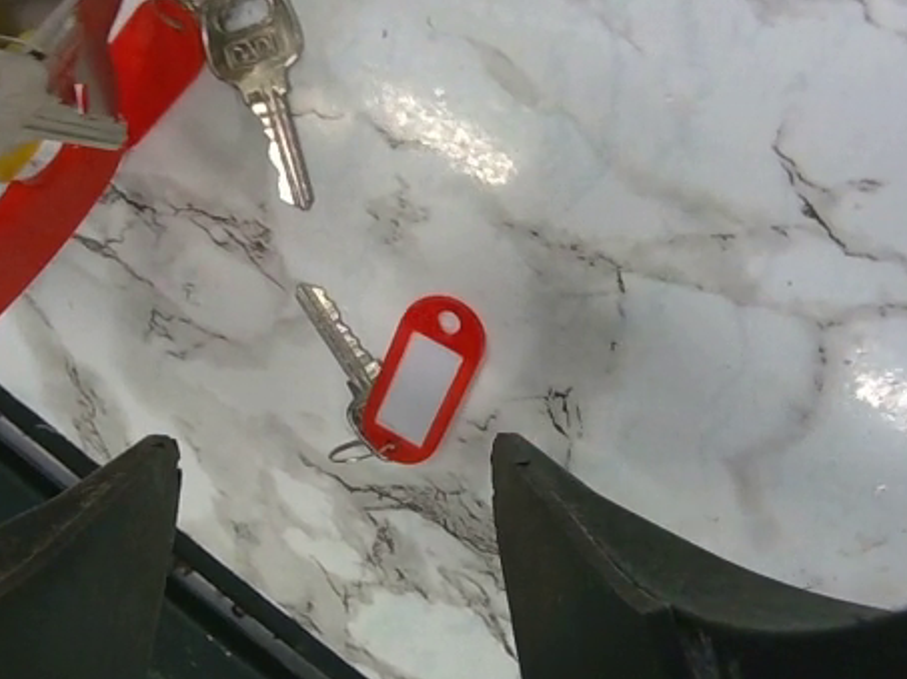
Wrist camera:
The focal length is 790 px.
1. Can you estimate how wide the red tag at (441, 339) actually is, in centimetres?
About 2.2 centimetres.
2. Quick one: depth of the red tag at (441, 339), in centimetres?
About 19.5 centimetres.
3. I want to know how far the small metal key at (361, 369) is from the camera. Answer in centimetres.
About 20.9 centimetres.
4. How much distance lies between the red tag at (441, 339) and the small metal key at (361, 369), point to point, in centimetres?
About 2.6 centimetres.
